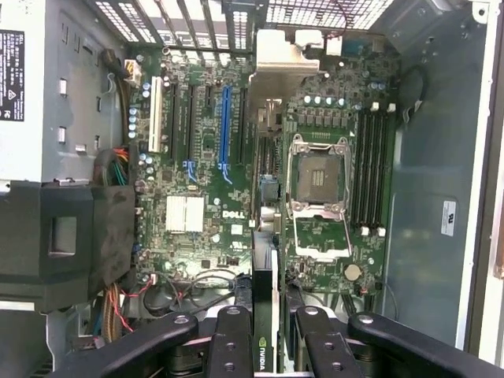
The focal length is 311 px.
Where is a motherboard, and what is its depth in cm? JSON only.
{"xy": [197, 213], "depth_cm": 36.9}
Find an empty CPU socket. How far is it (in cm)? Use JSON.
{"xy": [316, 177], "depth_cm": 37.5}
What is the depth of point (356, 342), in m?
0.096
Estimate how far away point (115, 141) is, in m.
0.351
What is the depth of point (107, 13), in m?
0.287
